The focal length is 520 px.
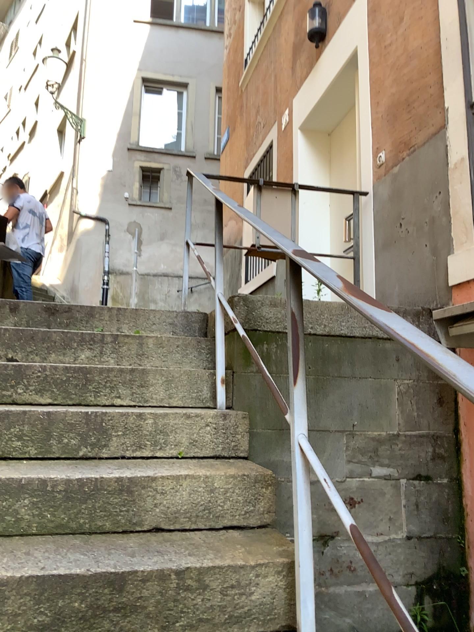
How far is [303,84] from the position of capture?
4.70m

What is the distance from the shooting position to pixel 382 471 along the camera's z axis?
7.83 feet

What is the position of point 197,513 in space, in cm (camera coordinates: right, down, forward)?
(-12, 60, 158)

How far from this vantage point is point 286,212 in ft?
11.2

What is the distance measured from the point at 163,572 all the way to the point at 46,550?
305mm

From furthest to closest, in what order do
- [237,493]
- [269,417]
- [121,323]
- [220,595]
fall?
[121,323]
[269,417]
[237,493]
[220,595]

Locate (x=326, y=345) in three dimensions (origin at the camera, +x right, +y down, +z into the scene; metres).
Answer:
(0.41, 0.15, 2.42)

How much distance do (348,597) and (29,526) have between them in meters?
1.45

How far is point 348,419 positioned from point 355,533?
1.54m

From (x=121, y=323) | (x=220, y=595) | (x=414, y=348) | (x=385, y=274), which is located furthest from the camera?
(x=385, y=274)

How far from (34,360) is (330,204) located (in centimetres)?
347

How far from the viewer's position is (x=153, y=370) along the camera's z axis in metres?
2.34

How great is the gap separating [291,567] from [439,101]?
8.04ft

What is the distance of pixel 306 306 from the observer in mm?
2426

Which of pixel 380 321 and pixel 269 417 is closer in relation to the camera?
pixel 380 321

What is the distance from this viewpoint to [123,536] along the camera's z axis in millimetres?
1458

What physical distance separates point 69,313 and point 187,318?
61cm

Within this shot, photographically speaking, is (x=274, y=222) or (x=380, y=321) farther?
(x=274, y=222)

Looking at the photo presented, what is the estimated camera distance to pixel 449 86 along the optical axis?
2654 mm

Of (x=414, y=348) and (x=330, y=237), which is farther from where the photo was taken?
(x=330, y=237)

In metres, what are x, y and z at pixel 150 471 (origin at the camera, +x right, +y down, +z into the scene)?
(-0.27, 0.48, 1.60)

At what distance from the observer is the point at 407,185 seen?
9.96 ft

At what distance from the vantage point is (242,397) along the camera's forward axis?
7.52 ft
